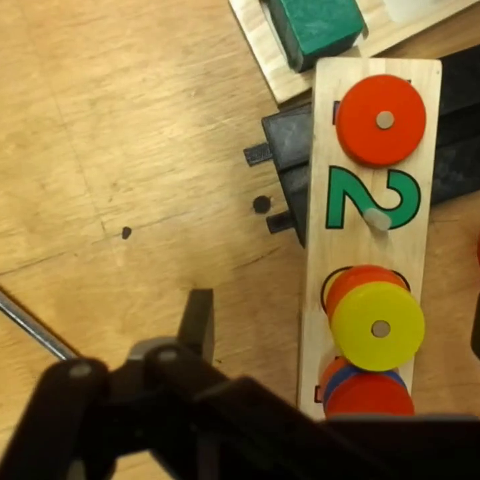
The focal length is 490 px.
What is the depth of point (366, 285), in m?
0.198
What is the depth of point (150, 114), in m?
0.240
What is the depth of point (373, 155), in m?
0.202
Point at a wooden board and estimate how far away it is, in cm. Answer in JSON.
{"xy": [351, 245], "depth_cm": 21.9}
